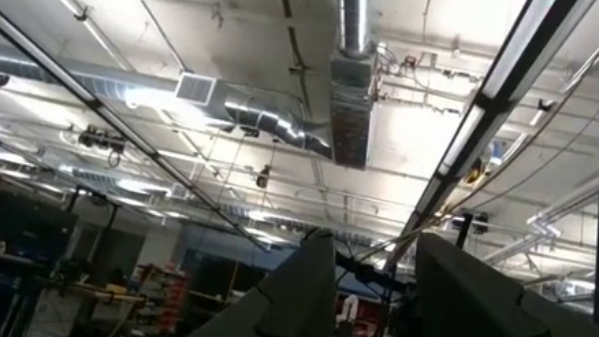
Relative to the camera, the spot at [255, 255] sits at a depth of 530 centimetres.
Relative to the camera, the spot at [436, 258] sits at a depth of 9 centimetres.
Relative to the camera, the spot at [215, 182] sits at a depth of 552 centimetres.
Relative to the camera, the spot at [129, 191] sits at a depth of 545 centimetres.
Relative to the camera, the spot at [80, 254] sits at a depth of 491 centimetres.
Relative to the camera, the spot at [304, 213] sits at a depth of 551 centimetres.
